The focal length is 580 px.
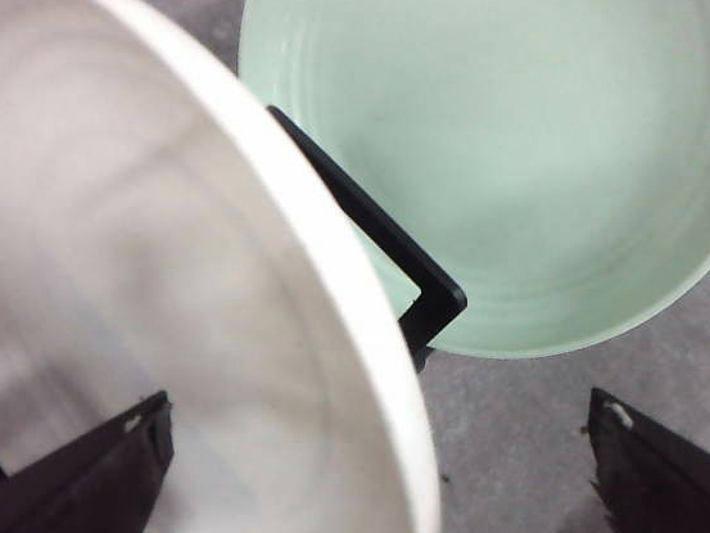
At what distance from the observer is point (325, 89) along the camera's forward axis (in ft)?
0.851

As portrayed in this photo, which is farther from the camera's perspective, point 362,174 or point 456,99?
point 362,174

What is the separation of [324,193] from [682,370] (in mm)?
272

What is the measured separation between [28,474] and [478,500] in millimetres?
209

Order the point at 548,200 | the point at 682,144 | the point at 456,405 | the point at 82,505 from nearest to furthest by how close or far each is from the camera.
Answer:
1. the point at 82,505
2. the point at 682,144
3. the point at 548,200
4. the point at 456,405

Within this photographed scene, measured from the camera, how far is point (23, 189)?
15.9 cm

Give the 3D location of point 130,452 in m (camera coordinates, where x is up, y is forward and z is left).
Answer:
(-0.033, 0.105, 0.039)

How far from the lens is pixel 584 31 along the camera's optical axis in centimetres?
20.3

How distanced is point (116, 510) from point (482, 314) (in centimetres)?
17.2

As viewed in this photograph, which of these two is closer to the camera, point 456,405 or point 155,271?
point 155,271

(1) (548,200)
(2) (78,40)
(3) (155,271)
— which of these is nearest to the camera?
(2) (78,40)

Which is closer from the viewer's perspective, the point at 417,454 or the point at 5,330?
the point at 417,454

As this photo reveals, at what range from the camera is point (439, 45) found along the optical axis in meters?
0.233

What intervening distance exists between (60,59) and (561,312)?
18.5 centimetres

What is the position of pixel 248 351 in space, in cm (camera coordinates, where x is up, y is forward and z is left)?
(-1.9, 13.1, 2.4)

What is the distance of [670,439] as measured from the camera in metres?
0.102

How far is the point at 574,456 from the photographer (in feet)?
0.893

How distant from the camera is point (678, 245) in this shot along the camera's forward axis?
19.5 centimetres

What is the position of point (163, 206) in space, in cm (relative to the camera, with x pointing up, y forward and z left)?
(1.3, 13.1, 4.2)

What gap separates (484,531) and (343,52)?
217 millimetres

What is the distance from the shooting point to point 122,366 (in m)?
0.166

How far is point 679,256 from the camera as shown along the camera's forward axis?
0.194 m

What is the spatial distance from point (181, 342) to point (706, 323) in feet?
0.937
